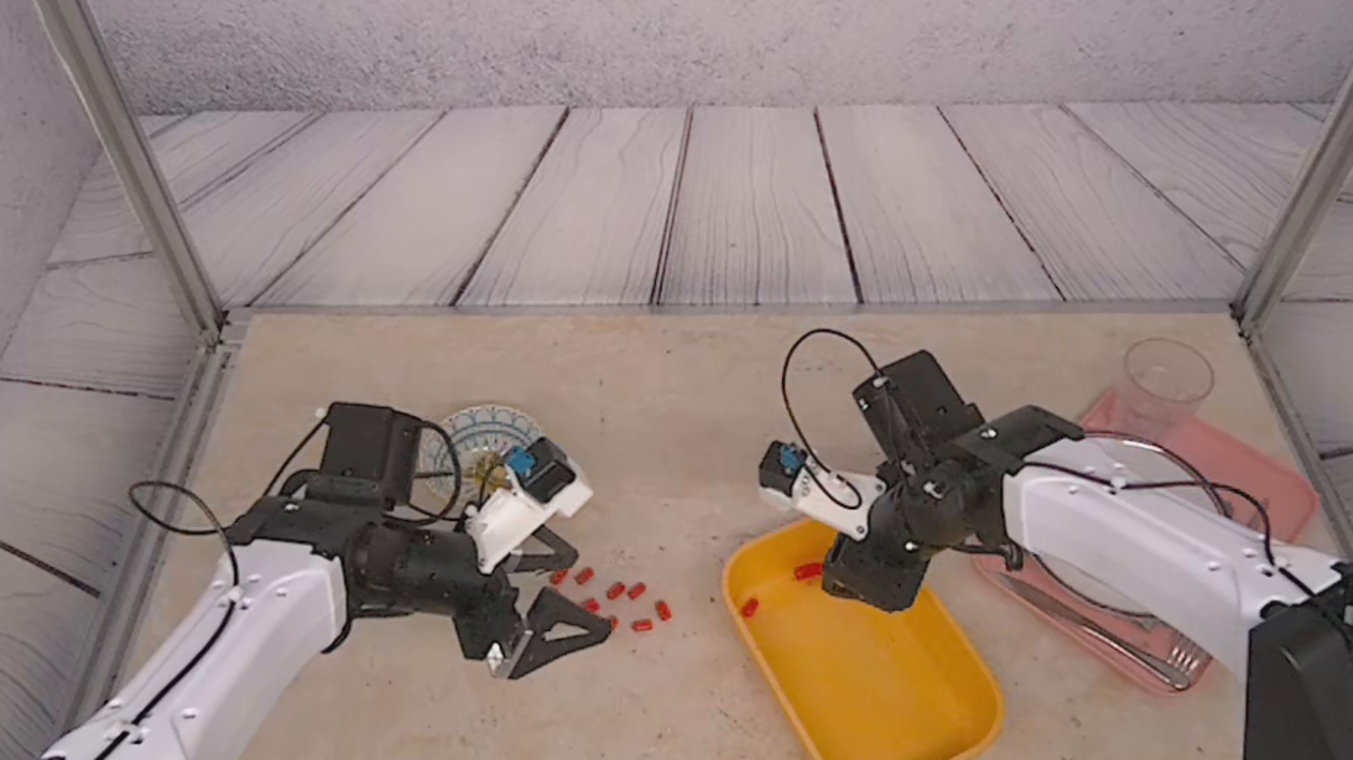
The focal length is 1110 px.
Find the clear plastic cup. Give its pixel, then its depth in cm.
(1169, 382), 110.3 cm
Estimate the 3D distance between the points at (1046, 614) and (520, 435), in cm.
51.2
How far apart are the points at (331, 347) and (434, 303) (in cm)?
12.7
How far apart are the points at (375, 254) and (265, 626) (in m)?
0.729
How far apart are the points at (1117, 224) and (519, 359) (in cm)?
66.5
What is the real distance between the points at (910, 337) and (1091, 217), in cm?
23.0
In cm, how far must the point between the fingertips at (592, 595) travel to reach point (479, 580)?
10.6
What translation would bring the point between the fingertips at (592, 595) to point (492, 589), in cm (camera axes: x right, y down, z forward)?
-6.0, -2.0, -8.7
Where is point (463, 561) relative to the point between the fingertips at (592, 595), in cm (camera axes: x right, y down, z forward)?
-8.1, -3.7, -7.8
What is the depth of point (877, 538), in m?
0.811
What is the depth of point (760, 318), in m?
1.238
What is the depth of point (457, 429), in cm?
108.2
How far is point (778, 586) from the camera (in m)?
0.993
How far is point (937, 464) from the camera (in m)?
0.680
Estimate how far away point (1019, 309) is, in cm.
125.5
